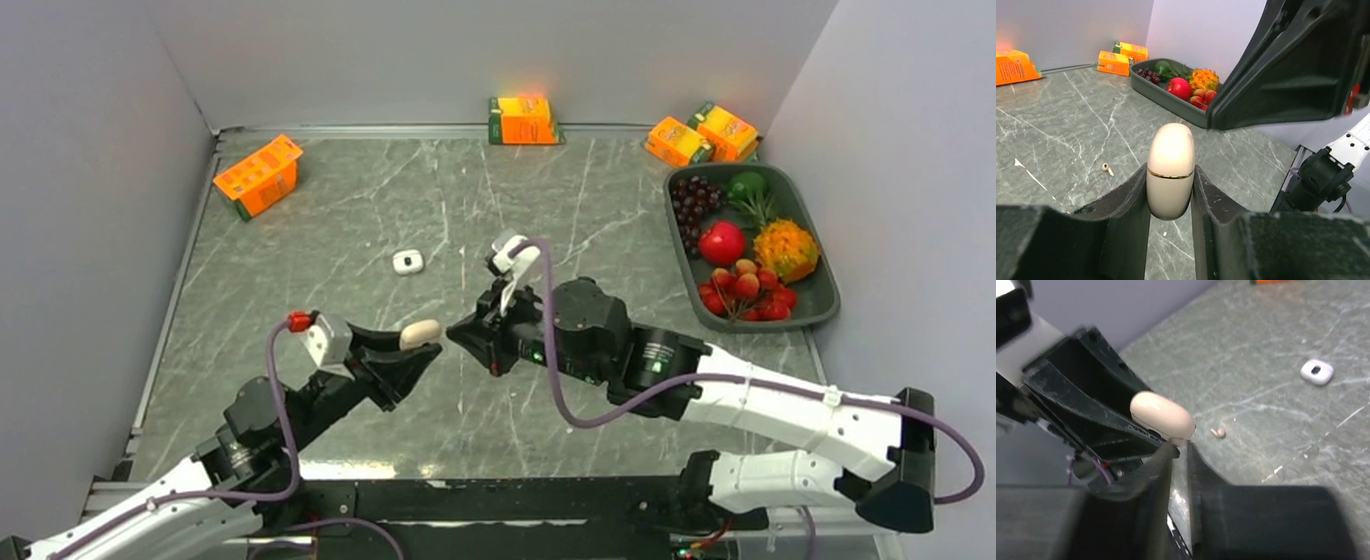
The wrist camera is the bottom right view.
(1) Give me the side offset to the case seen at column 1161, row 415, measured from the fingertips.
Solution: left by 0.014 metres
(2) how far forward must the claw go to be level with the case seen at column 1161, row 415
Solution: approx. 0.028 metres
